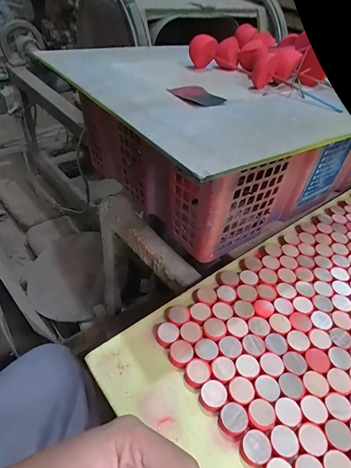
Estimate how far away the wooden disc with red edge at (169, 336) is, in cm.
30.7
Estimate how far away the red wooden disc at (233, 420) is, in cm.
25.4
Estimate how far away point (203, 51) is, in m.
0.405
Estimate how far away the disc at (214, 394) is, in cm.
26.5
